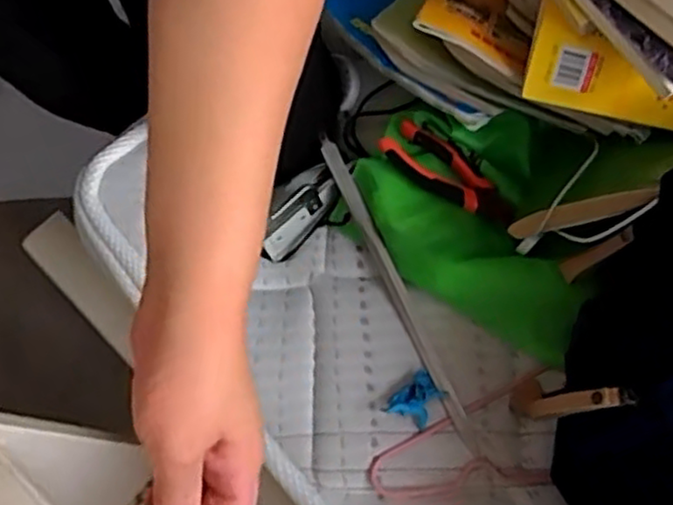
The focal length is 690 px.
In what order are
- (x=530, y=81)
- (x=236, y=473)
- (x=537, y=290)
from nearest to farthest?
(x=236, y=473)
(x=530, y=81)
(x=537, y=290)

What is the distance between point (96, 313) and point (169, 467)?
0.504 m

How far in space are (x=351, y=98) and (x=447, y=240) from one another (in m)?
0.192

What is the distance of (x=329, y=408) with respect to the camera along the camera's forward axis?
0.596 meters

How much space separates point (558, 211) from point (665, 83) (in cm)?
13.2

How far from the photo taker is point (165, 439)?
33.7 centimetres

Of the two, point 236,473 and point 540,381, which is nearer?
point 236,473

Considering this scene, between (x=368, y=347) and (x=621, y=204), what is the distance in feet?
0.809

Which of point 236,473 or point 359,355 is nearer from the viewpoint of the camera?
point 236,473

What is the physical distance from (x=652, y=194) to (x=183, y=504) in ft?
1.123

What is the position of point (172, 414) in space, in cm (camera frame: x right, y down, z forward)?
(-7.0, 7.0, 33.6)

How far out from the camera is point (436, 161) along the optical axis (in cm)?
64.2

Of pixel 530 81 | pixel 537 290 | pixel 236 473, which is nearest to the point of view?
pixel 236 473

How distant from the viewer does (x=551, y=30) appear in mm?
503

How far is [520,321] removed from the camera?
0.589 meters

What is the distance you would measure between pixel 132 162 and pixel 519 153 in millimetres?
383

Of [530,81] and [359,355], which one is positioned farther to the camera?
[359,355]

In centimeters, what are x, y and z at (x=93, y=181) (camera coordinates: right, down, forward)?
(-23.1, -7.4, 71.5)

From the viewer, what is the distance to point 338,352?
609 mm

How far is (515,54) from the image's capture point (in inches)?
21.57

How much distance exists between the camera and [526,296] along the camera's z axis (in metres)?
0.586

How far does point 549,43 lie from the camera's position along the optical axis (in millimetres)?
508

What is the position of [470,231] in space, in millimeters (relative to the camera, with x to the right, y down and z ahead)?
(122, -19, 608)
